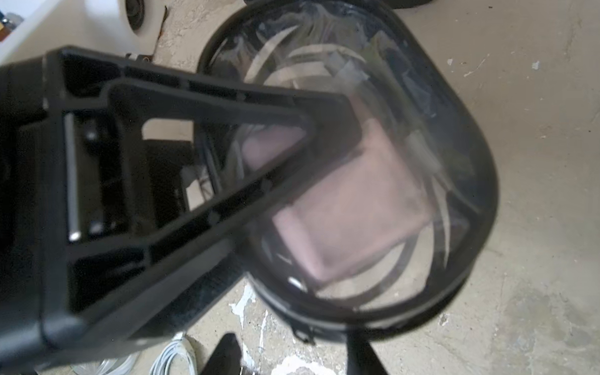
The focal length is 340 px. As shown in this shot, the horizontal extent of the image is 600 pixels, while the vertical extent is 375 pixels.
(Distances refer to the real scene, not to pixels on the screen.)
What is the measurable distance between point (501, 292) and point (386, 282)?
0.756 ft

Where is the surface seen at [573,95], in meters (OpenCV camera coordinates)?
(0.231, -0.074, 0.289)

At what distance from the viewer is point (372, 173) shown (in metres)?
0.09

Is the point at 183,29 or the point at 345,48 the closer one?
the point at 345,48

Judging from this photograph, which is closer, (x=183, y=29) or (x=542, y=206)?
(x=542, y=206)

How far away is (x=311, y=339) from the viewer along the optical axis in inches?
3.65

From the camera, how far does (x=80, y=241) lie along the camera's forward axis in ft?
0.21

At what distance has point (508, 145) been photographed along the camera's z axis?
29.7 cm

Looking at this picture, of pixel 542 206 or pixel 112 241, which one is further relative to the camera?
pixel 542 206

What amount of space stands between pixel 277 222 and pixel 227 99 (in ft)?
0.11

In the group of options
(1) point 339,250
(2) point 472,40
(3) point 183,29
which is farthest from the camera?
(3) point 183,29

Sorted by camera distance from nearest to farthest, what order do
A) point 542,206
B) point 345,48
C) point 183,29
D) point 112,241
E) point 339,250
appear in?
1. point 112,241
2. point 339,250
3. point 345,48
4. point 542,206
5. point 183,29

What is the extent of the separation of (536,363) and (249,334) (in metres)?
0.23

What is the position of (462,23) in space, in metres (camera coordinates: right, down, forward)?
(0.168, -0.159, 0.345)

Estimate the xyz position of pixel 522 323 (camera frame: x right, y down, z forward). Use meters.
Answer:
(0.163, 0.092, 0.261)

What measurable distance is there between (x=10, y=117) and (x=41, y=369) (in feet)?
0.16

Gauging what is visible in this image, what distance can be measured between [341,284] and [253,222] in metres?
0.03

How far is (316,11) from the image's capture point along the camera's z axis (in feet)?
0.37

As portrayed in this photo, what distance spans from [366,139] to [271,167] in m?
0.03

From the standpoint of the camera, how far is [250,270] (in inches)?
3.39

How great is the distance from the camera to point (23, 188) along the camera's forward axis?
2.64 inches

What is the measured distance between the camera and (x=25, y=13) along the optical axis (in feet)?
0.37

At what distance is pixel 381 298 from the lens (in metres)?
0.09
